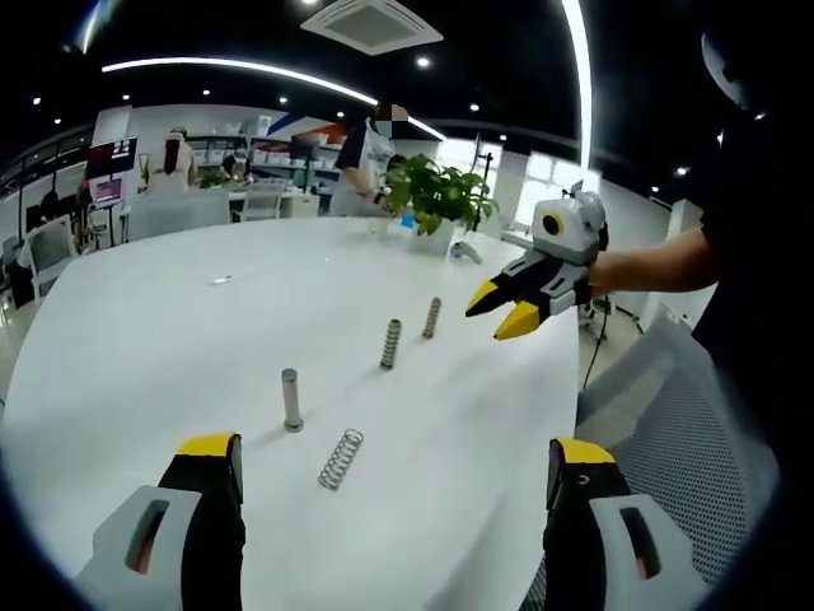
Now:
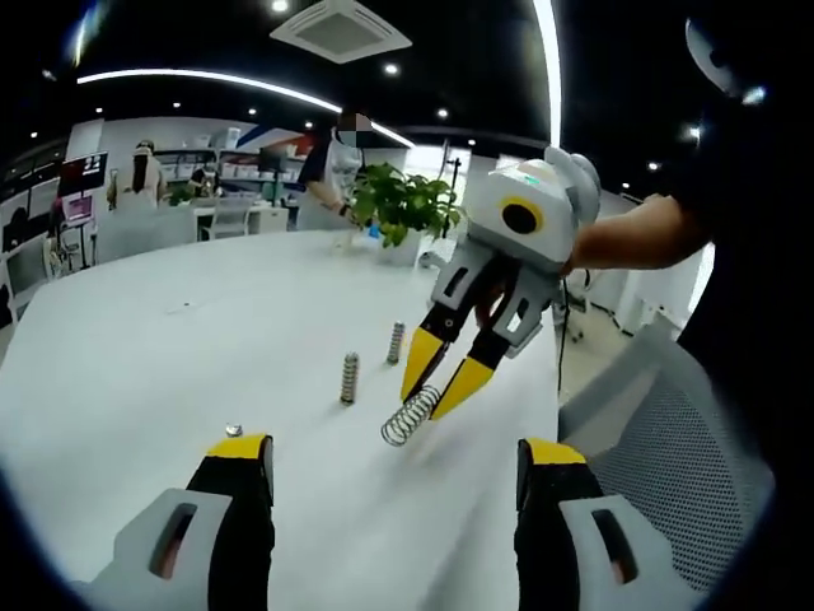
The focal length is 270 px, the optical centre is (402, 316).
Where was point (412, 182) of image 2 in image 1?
[447, 174]
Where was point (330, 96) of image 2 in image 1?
[362, 87]
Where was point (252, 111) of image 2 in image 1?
[283, 100]
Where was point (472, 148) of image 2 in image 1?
[503, 143]
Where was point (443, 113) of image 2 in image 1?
[475, 108]
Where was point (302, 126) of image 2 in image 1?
[333, 116]
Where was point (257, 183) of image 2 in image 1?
[288, 170]
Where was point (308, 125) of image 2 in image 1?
[339, 115]
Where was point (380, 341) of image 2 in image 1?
[417, 316]
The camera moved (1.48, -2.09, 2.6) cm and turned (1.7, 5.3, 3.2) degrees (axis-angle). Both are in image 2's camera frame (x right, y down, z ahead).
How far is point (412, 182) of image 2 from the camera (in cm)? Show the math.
Match in image 1: (447, 174)
Lens distortion: too large to triangulate
Estimated depth ~ 78.6 cm
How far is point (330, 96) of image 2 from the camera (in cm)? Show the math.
Match in image 1: (362, 87)
Lens distortion: too large to triangulate
Estimated depth ~ 340.6 cm
